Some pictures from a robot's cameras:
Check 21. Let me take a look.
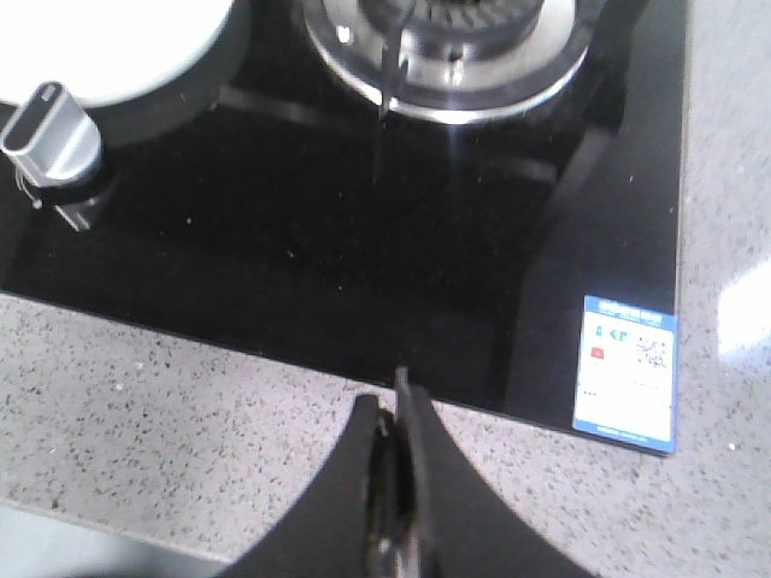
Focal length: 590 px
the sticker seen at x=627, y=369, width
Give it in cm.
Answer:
approximately 4.6 centimetres
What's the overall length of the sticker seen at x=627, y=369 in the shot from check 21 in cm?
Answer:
approximately 6.7 centimetres
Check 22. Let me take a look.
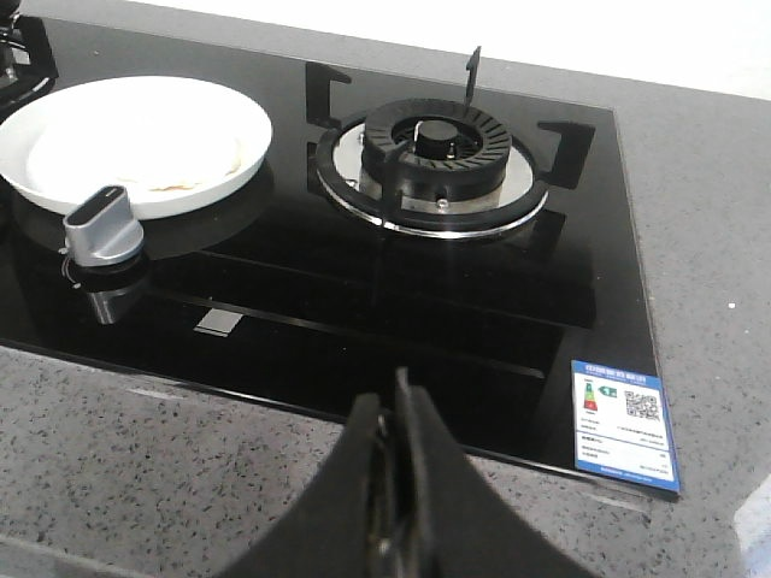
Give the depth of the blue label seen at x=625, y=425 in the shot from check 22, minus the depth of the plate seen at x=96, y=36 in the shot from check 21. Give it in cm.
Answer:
-4.7 centimetres
